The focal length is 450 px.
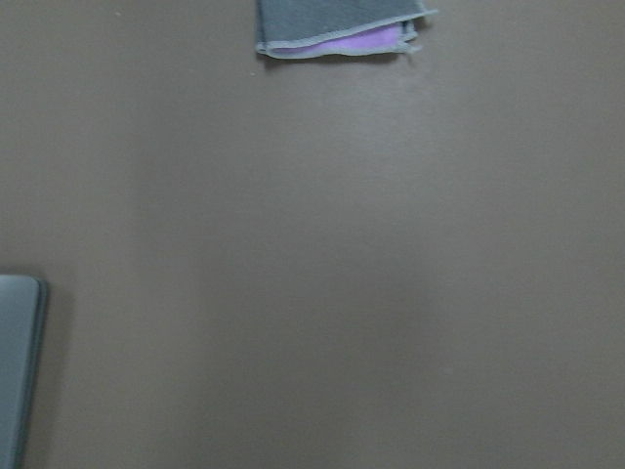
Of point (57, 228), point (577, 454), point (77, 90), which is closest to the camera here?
point (577, 454)

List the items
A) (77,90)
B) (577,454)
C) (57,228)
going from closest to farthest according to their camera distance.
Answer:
1. (577,454)
2. (57,228)
3. (77,90)

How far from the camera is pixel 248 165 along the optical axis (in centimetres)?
33.9

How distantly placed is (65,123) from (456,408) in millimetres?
356

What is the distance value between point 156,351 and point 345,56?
10.29 inches

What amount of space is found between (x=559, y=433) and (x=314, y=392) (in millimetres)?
161

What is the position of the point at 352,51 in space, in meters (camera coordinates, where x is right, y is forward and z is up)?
(0.030, 0.349, 0.140)

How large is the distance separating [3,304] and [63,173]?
0.10 metres

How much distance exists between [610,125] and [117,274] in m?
0.38

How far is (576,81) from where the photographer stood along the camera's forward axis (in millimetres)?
341

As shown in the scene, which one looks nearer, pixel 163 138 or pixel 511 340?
pixel 511 340

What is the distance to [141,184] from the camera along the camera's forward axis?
0.34 meters

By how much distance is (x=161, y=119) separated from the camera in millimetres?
349

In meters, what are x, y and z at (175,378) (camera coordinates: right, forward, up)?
(-0.095, 0.310, -0.100)

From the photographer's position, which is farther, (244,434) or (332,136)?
(332,136)

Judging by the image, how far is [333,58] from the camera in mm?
354

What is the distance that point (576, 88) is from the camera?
34.0 centimetres

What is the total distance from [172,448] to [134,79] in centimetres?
27.6

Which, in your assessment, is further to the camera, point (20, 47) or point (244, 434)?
point (20, 47)

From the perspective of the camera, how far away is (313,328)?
31.3 cm

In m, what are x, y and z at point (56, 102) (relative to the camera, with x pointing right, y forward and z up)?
(-0.204, 0.357, 0.104)

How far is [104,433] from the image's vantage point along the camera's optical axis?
0.30 m

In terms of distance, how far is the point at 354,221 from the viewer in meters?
0.33
